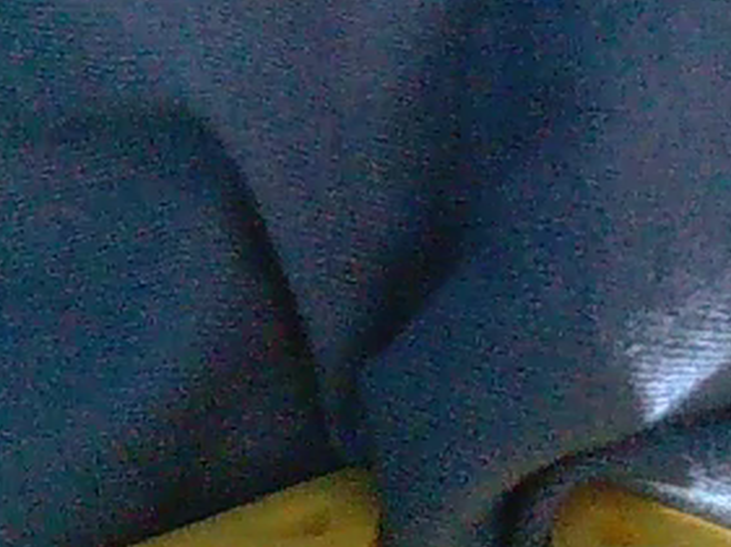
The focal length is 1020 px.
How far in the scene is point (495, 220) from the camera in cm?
7.6

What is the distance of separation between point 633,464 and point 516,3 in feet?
0.119

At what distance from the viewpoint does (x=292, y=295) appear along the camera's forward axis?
0.085 m

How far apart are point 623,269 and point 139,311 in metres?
0.038

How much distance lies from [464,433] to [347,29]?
0.107ft

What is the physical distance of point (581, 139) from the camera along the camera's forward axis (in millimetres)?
72

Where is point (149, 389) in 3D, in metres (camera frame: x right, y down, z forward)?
(-0.017, 0.009, 0.082)

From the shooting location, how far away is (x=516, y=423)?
0.073 metres

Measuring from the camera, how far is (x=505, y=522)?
0.079 metres

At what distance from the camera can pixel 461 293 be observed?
7.7cm

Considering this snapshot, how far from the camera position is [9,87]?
7.8 cm

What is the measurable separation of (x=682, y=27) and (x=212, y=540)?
0.052 m

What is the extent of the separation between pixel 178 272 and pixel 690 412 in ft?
0.134

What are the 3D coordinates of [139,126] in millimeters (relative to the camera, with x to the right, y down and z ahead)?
(-18, -12, 80)

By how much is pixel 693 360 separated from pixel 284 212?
1.30 inches

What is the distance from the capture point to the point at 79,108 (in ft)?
0.260

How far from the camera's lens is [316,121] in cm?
8.1

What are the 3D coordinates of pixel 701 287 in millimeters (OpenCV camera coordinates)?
(24, 1, 70)
